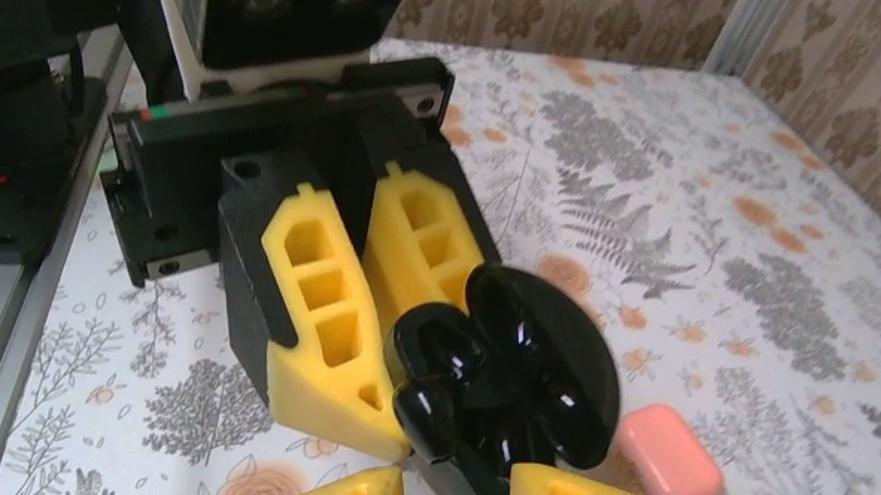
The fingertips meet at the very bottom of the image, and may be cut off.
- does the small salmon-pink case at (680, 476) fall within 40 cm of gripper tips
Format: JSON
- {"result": true}
